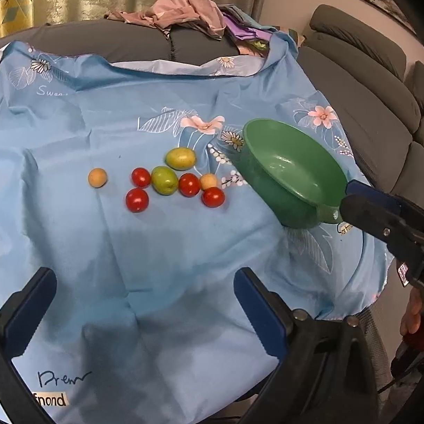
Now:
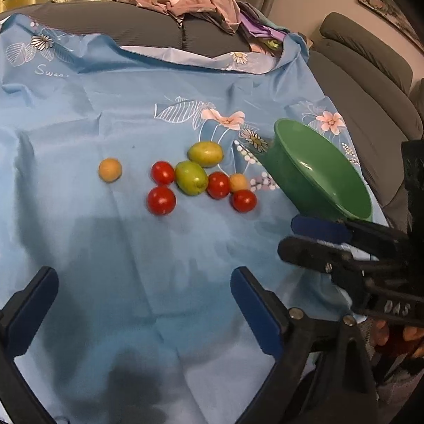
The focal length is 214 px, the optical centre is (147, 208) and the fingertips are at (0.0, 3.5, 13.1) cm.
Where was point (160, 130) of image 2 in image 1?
[143, 141]
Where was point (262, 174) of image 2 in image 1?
[231, 172]
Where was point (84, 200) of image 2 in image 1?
[77, 203]
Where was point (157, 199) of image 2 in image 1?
[133, 199]
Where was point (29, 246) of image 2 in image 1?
[33, 239]
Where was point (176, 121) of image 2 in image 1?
[157, 131]
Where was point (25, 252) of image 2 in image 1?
[30, 242]
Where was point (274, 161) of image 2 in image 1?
[246, 160]
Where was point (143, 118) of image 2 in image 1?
[128, 131]
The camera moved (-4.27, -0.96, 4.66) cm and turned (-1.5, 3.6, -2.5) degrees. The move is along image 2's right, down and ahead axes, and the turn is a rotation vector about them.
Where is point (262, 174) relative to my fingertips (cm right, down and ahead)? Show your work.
Same point in image 1: (231, 172)
Lens distortion: too large to triangulate
Estimated depth ≈ 23.8 cm
Right of the camera ≈ 14.4 cm
Down from the camera ≈ -4.3 cm
From the fingertips = (right, down, depth) - fingertips = (14.4, -4.3, 23.8) - (0.0, 3.5, 13.1) = (14.4, -7.8, 10.7) cm
Between the fingers? no
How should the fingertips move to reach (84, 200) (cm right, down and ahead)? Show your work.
Same point in image 1: (77, 203)
Lens distortion: too large to triangulate
Estimated depth ≈ 21.2 cm
Right of the camera ≈ -6.4 cm
Down from the camera ≈ -0.8 cm
From the fingertips = (right, down, depth) - fingertips = (-6.4, -0.8, 21.2) - (0.0, 3.5, 13.1) = (-6.4, -4.3, 8.1) cm
Between the fingers? no
